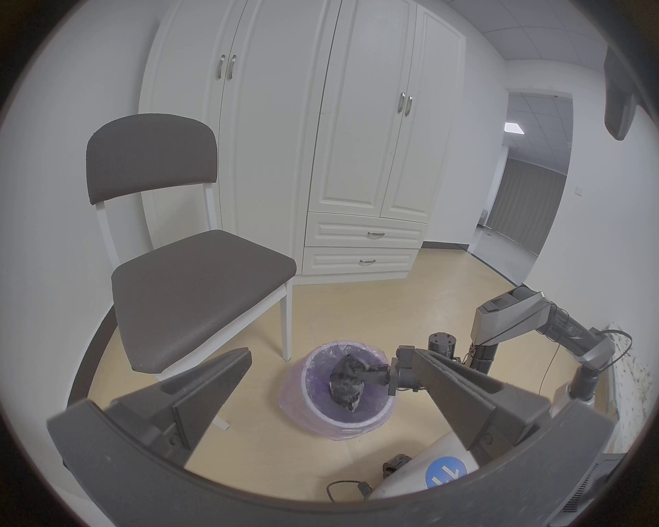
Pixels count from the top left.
Camera distance of pixel x=298, y=282? -> Roughly 104.2 centimeters.
How much farther than pixel x=177, y=198 is pixel x=404, y=338 from the camera? -> Roughly 20.1 centimeters.
What's the camera depth reading for pixel x=298, y=336? -> Roughly 74.8 centimeters.
Now determine: pixel x=334, y=211 or pixel x=367, y=242, which is farther from the camera? -> Pixel x=367, y=242.
Let me check the distance from pixel x=334, y=211 to pixel x=298, y=336. -> Roughly 60.7 centimeters.
So how far away from us is pixel x=362, y=261 in this picture? -> Roughly 107.4 centimeters.
